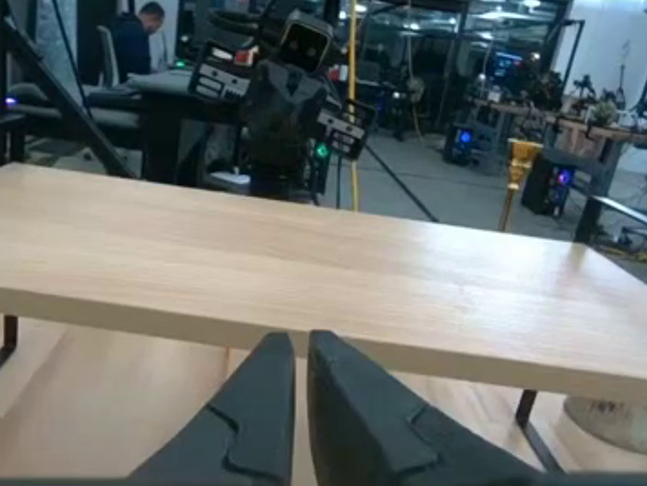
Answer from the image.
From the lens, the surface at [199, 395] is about 0.419 metres away.
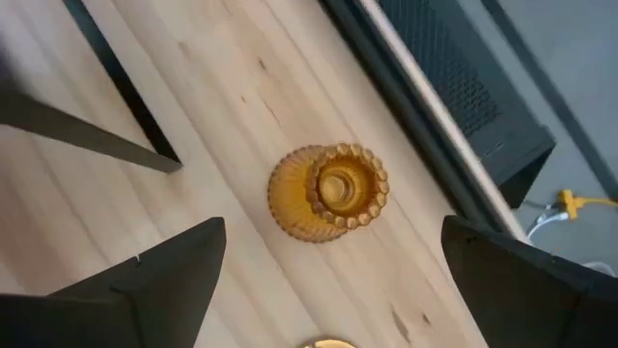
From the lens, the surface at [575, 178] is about 1.202 metres away.
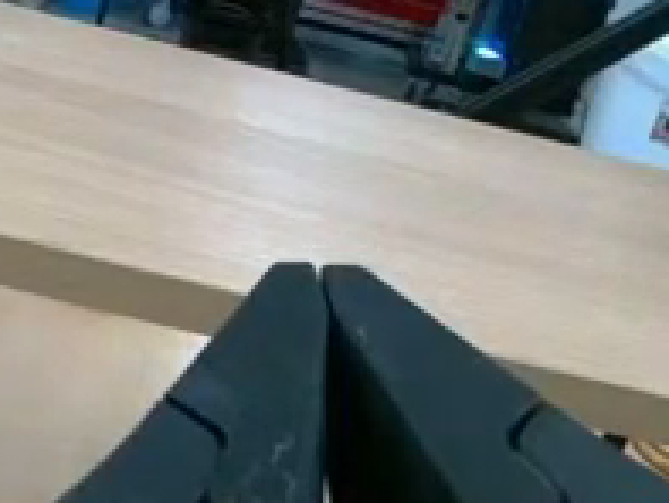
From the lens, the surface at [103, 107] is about 0.317 metres away.
